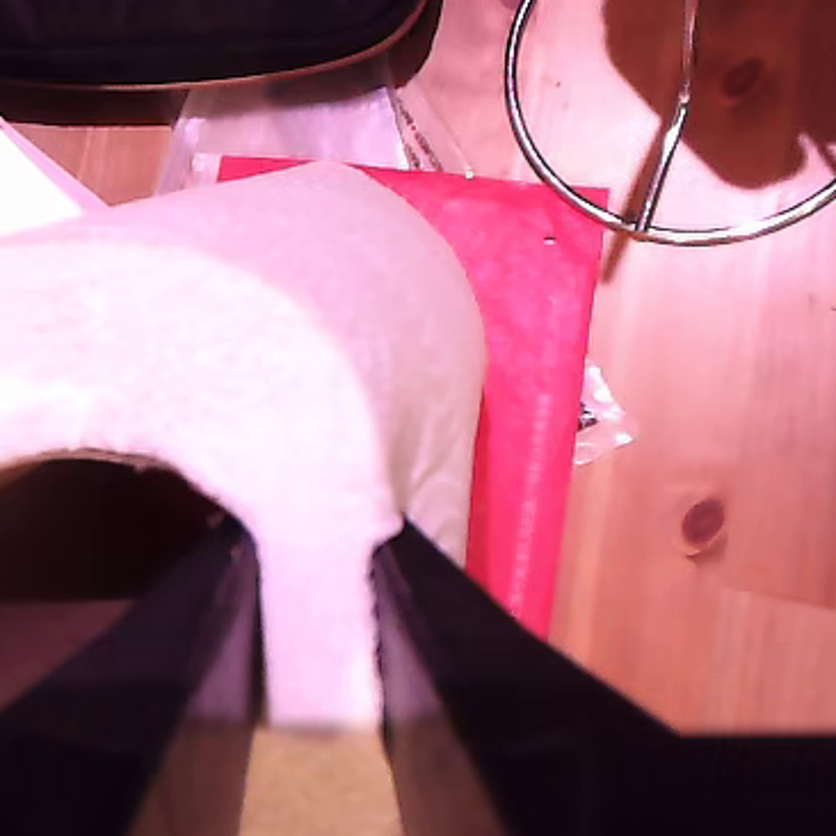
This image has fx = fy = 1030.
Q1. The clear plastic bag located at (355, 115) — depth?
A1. about 421 millimeters

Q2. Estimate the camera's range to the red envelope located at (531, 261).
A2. about 390 millimeters

